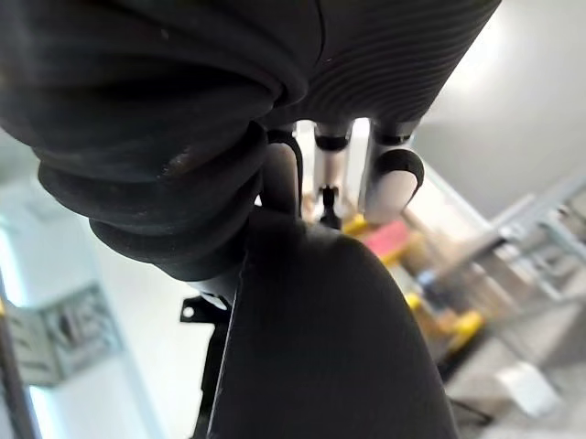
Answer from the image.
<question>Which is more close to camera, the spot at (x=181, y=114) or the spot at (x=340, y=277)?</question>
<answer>The spot at (x=181, y=114)</answer>
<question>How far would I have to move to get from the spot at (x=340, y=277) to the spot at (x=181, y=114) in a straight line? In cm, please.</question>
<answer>Approx. 6.9 centimeters</answer>
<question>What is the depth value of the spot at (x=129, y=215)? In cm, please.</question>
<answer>Approx. 6.5 centimeters</answer>
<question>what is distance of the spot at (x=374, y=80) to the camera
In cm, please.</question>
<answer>Approx. 7.4 centimeters</answer>
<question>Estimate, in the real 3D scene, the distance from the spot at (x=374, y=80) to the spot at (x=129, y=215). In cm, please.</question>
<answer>Approx. 7.1 centimeters</answer>
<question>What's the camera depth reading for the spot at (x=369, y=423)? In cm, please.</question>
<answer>Approx. 6.8 centimeters</answer>
